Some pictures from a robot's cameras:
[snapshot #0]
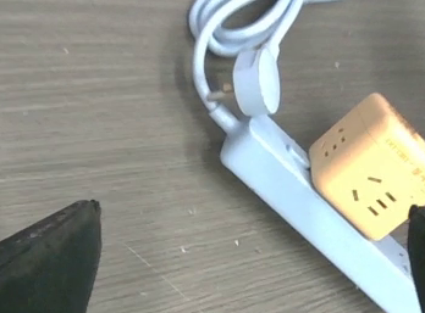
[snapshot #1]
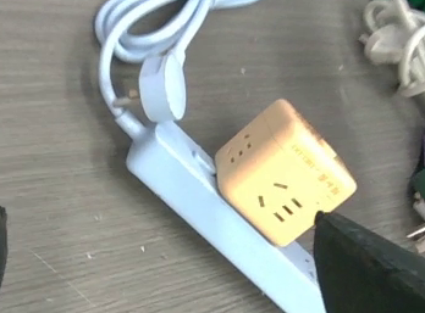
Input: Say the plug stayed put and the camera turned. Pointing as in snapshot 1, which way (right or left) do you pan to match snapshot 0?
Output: Left.
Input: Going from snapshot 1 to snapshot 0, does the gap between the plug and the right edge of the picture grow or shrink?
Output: Shrink.
